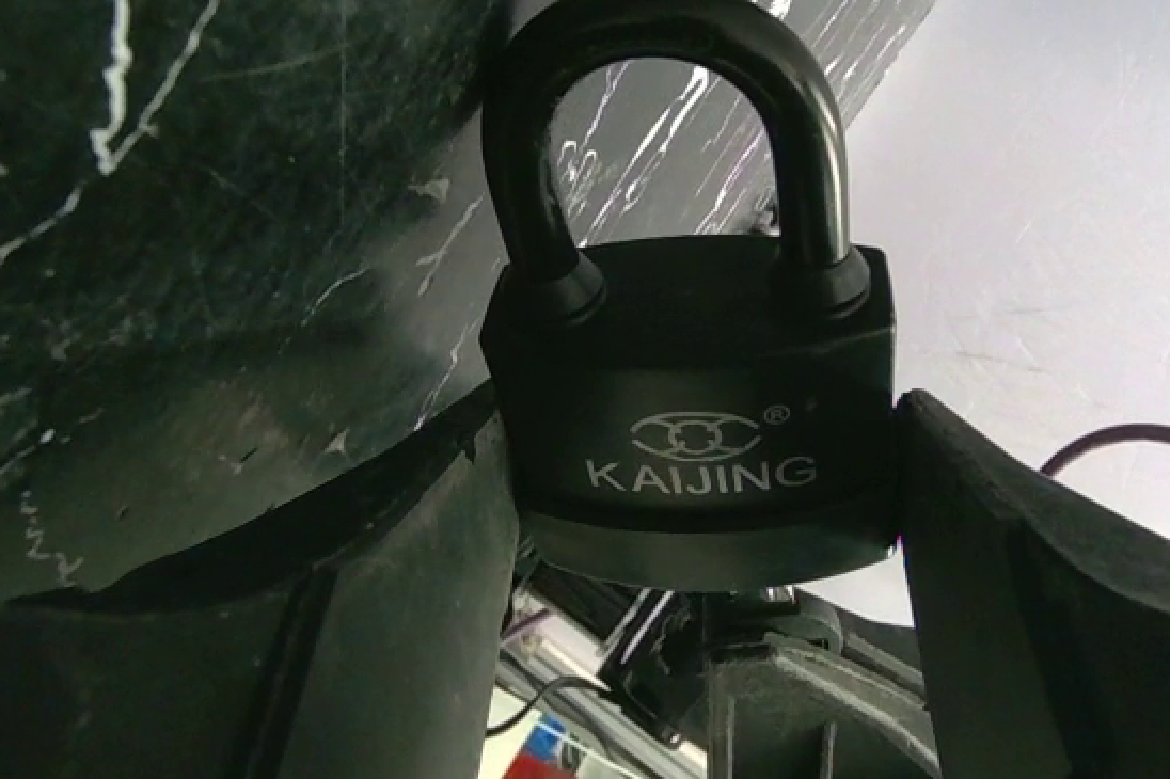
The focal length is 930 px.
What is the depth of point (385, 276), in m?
0.110
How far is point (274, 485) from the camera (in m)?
0.121
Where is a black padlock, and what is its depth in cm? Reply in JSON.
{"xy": [699, 383], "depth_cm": 11.2}
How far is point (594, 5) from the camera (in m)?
0.095
